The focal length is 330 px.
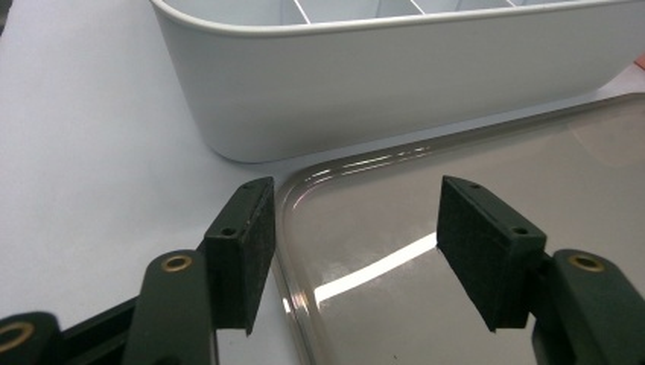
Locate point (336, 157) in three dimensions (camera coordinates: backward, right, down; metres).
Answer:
(-0.177, 0.008, -0.014)

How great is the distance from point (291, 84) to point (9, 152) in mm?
143

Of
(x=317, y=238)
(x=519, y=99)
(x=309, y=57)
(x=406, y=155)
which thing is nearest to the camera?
(x=309, y=57)

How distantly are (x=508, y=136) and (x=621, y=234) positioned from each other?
0.077 metres

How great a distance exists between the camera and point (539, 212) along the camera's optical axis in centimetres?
17.4

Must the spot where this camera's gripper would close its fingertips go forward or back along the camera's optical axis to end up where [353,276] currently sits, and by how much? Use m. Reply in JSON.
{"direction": "forward", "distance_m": 0.028}

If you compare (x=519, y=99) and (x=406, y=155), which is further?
(x=519, y=99)

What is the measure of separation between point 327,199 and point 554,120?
0.557 feet

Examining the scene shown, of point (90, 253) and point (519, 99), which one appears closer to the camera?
point (90, 253)

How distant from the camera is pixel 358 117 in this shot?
15.9 centimetres

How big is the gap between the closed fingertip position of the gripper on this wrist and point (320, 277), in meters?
0.043

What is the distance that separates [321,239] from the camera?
0.150m

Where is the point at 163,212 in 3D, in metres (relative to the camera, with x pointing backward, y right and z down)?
(-0.148, -0.072, 0.013)

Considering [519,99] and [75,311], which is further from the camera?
[519,99]

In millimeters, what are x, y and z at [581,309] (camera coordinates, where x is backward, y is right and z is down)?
(-54, 43, 21)

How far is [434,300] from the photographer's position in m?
0.140

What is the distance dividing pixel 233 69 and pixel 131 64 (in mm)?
127

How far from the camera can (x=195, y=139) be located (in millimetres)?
174

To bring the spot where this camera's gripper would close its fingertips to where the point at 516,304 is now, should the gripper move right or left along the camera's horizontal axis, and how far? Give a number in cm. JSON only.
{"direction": "right", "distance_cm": 3.3}

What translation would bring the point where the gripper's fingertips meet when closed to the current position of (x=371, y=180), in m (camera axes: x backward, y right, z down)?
(-0.059, 0.016, -0.009)

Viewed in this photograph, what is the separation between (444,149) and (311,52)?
0.360 ft

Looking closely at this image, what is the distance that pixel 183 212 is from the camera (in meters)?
0.150

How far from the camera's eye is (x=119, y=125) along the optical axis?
0.571 feet

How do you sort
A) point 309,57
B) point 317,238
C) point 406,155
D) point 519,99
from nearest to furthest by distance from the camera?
point 309,57
point 317,238
point 406,155
point 519,99

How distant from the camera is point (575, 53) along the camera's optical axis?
0.594 feet

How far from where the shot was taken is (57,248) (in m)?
0.134

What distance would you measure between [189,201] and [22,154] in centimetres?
8.5
